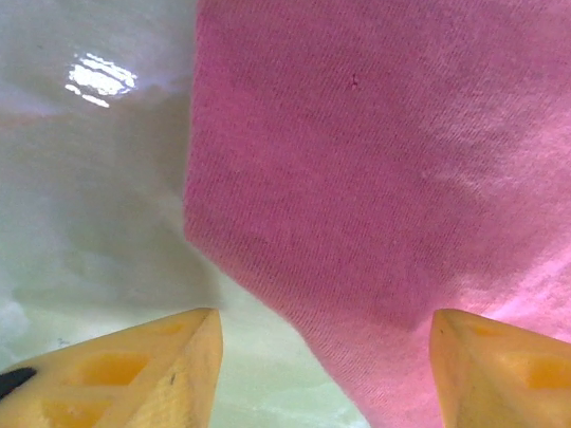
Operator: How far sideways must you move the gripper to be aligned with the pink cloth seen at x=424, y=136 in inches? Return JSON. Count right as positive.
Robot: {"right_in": 0.8}
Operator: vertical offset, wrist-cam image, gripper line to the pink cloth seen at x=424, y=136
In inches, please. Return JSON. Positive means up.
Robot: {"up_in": 1.5}
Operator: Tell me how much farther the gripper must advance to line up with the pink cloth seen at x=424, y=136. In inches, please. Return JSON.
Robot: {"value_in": 0.4}
